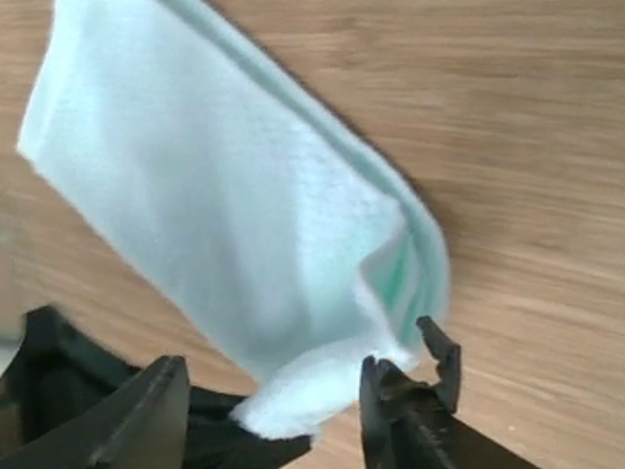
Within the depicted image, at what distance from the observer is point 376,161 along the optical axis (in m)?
0.232

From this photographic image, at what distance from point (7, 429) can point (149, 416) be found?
103mm

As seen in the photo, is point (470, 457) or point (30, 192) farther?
point (30, 192)

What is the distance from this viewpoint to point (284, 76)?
24.6cm

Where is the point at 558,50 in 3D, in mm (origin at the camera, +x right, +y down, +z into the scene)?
(66, -49, 192)

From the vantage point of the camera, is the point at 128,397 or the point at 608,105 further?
the point at 608,105

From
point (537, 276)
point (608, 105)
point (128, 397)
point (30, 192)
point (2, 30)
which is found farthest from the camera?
point (30, 192)

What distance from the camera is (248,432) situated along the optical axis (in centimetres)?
25.6

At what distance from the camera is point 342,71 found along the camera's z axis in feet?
0.780

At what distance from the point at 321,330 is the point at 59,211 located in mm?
198

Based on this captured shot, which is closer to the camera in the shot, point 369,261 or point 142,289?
point 369,261

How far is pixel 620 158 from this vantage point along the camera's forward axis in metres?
0.192

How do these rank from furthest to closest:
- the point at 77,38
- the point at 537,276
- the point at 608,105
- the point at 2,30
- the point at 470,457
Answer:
the point at 2,30 > the point at 77,38 > the point at 537,276 > the point at 608,105 > the point at 470,457

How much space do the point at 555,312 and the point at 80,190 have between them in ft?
0.724

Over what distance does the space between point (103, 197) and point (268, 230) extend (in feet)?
0.326

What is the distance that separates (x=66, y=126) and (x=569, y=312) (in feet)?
0.749

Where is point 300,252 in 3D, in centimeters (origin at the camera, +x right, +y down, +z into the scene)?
(-0.5, 0.7, 25.8)

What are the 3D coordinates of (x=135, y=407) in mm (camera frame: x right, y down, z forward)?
(-28, 27, 106)

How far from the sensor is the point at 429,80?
0.219 meters

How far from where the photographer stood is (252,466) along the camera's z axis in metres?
0.265

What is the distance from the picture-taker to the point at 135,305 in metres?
0.376

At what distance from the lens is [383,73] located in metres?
0.228

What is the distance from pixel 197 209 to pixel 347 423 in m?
0.114
